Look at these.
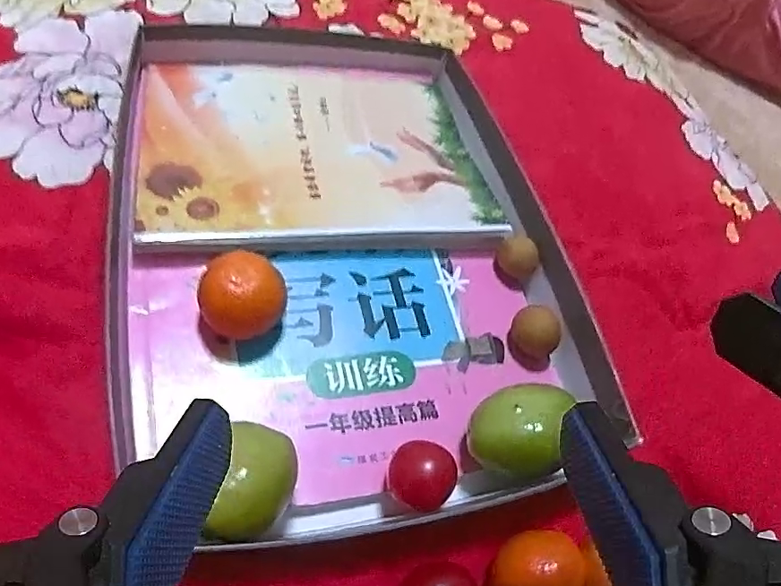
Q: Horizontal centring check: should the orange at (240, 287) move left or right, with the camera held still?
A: right
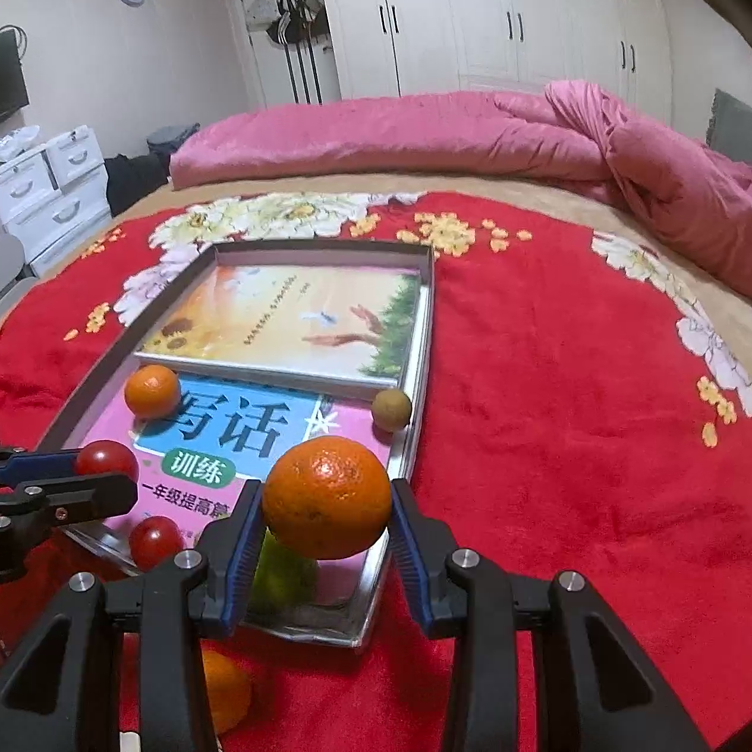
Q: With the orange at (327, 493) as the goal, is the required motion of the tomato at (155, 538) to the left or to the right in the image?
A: right
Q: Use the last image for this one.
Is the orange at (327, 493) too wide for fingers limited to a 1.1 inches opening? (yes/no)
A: yes
